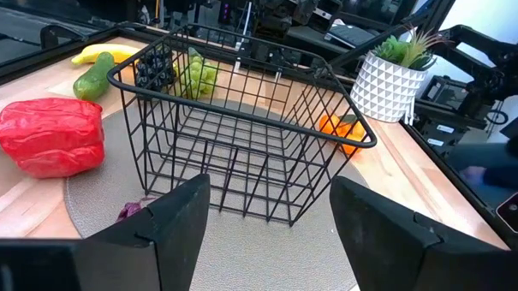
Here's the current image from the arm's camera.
<question>Bucketing x into two bins where bin 0 is the right half, which does the green cucumber fall in, column 1 or column 0?</question>
<answer>Column 1</answer>
<question>Sideways bump of the green cucumber with the gripper: trailing edge is left or right, camera view?</question>
<answer>Right</answer>
